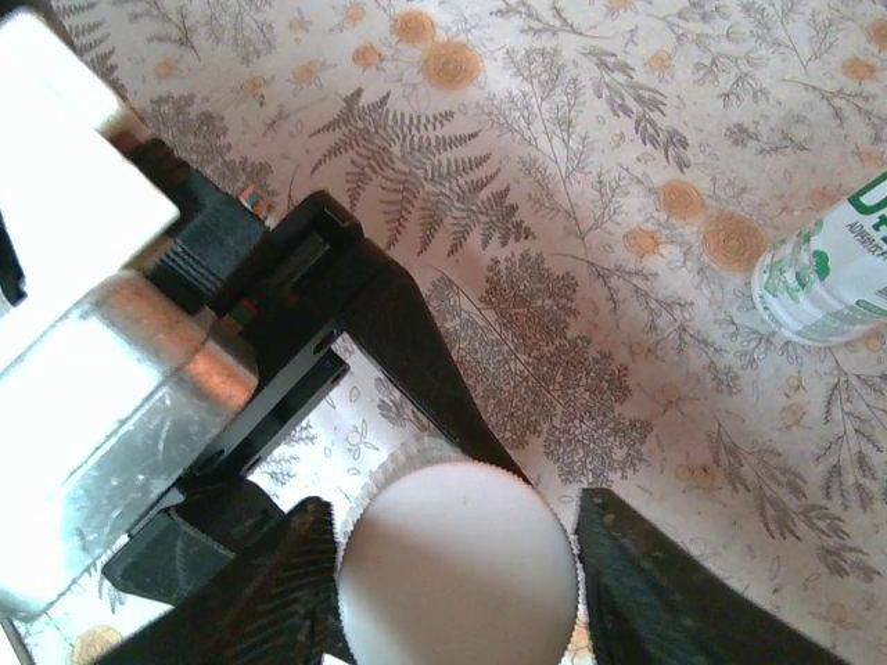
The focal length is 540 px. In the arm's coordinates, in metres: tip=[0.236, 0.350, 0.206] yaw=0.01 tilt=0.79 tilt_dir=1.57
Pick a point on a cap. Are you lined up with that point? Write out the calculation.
Cap: at (458, 568)
Where the gripper would land if lowered straight down: (456, 518)
Offset right in the picture ≈ 0.000 m
Offset up in the picture ≈ -0.007 m
Picture right, in the arm's axes = (cos(yaw), sin(yaw)) = (cos(0.01), sin(0.01)) = (1.000, 0.010)
Picture up, in the arm's axes = (-sin(yaw), cos(yaw)) = (-0.010, 1.000)
Move = offset right × picture right + offset up × picture up = 0.000 × (1.000, 0.010) + (-0.007) × (-0.010, 1.000) = (0.000, -0.007) m
Goal = tip + move = (0.236, 0.350) + (0.000, -0.007) = (0.236, 0.343) m
Length of the move = √(0.000² + (-0.007)²) = 0.007 m
Lined up (within 0.02 m)? 0.007 < 0.02, so yes
